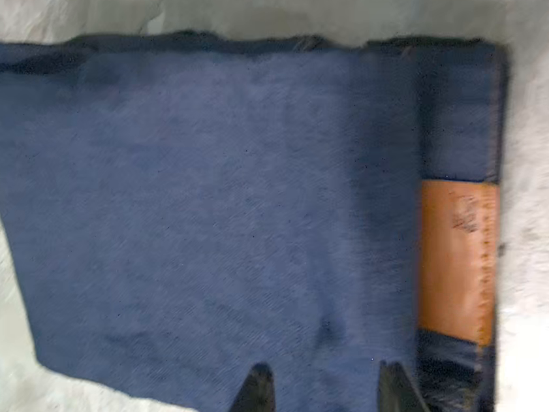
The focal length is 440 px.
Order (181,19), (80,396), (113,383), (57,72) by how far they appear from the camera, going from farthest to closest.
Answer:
1. (80,396)
2. (113,383)
3. (181,19)
4. (57,72)

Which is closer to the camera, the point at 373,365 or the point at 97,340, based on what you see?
the point at 373,365

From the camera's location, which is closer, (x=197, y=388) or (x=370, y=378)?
(x=370, y=378)

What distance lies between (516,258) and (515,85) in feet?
0.234

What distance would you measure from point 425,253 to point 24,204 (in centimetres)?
25.5

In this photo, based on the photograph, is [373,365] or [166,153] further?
[166,153]

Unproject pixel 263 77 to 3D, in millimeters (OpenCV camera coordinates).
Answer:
(-4, -53, 187)

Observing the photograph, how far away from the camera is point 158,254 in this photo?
0.261m

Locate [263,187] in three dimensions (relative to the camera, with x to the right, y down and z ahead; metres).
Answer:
(-0.004, -0.010, 0.209)

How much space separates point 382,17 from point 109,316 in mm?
241

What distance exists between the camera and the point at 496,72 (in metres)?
0.168

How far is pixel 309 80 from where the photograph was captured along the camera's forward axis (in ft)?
0.582

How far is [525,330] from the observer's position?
195mm

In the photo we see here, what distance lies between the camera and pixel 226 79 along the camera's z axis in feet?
0.641

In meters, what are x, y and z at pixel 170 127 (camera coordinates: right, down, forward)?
(-0.051, -0.038, 0.222)

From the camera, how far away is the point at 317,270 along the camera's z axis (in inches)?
8.05

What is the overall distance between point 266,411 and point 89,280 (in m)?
0.240

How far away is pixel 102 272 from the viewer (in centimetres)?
29.4

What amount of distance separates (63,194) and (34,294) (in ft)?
0.307

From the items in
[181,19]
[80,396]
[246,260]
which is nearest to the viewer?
[246,260]

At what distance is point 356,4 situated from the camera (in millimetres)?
212

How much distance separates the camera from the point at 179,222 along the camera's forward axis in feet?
0.803

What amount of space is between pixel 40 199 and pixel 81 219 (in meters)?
0.034
